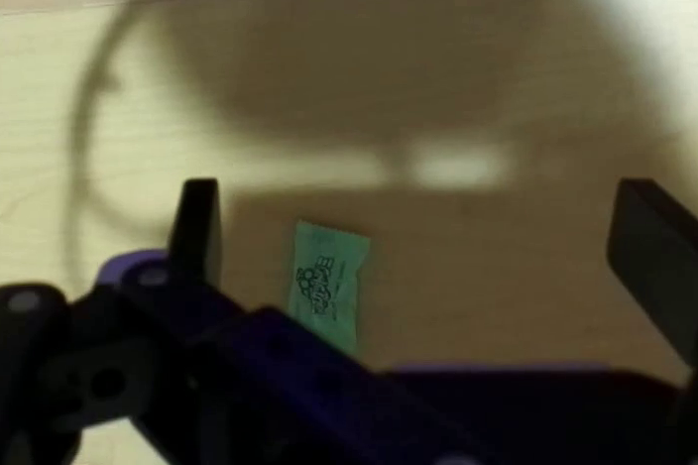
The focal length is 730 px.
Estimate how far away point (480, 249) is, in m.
0.338
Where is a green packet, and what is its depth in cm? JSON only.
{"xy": [331, 252], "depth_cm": 35.2}
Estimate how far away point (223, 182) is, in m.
0.362
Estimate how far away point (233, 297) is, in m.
0.364
